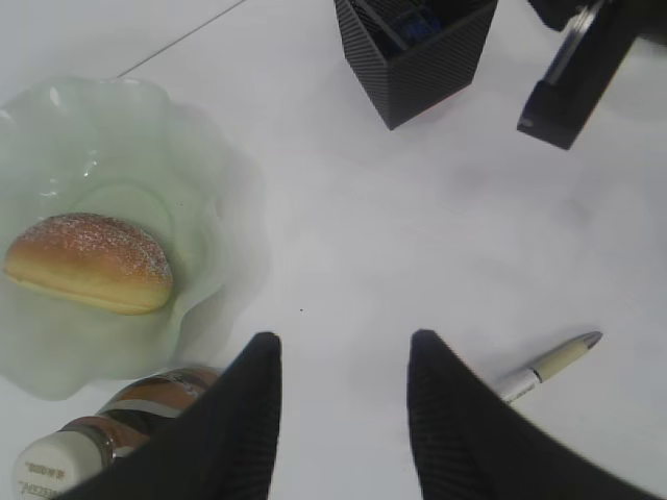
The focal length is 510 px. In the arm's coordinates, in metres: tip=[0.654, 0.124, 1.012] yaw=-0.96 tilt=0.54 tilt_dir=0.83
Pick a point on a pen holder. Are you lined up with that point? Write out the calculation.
Pen holder: pixel (413, 51)
Spot straight below the gripper: (382, 334)
Gap right in the picture ≈ 0.021 m
Gap up in the picture ≈ 0.155 m
Picture right, in the arm's axes = (cos(yaw), sin(yaw)) = (cos(-0.96), sin(-0.96)) = (0.574, -0.819)
Picture up, in the arm's axes = (-sin(yaw), cos(yaw)) = (0.819, 0.574)
Move = gap right × picture right + gap up × picture up = 0.021 × (0.574, -0.819) + 0.155 × (0.819, 0.574) = (0.139, 0.072) m
Target = tip + move = (0.654, 0.124) + (0.139, 0.072) = (0.793, 0.196) m
Distance to move = √(0.139² + 0.072²) = 0.157 m
Lined up (within 0.02 m)? 0.157 ≥ 0.02, so no
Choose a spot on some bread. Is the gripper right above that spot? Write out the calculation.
Bread: pixel (91, 259)
Spot straight below the gripper: (382, 334)
Gap right in the picture ≈ -0.184 m
Gap up in the picture ≈ 0.046 m
Picture right, in the arm's axes = (cos(yaw), sin(yaw)) = (cos(-0.96), sin(-0.96)) = (0.574, -0.819)
Picture up, in the arm's axes = (-sin(yaw), cos(yaw)) = (0.819, 0.574)
Move = gap right × picture right + gap up × picture up = -0.184 × (0.574, -0.819) + 0.046 × (0.819, 0.574) = (-0.068, 0.177) m
Target = tip + move = (0.654, 0.124) + (-0.068, 0.177) = (0.586, 0.301) m
Distance to move = √((-0.068)² + 0.177²) = 0.190 m
Lined up (within 0.02 m)? 0.190 ≥ 0.02, so no
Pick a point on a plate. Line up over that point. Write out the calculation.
Plate: pixel (107, 148)
Spot straight below the gripper: (382, 334)
Gap right in the picture ≈ -0.208 m
Gap up in the picture ≈ 0.137 m
Picture right, in the arm's axes = (cos(yaw), sin(yaw)) = (cos(-0.96), sin(-0.96)) = (0.574, -0.819)
Picture up, in the arm's axes = (-sin(yaw), cos(yaw)) = (0.819, 0.574)
Move = gap right × picture right + gap up × picture up = -0.208 × (0.574, -0.819) + 0.137 × (0.819, 0.574) = (-0.007, 0.249) m
Target = tip + move = (0.654, 0.124) + (-0.007, 0.249) = (0.647, 0.373) m
Distance to move = √((-0.007)² + 0.249²) = 0.249 m
Lined up before the move (within 0.02 m)? 0.249 ≥ 0.02, so no
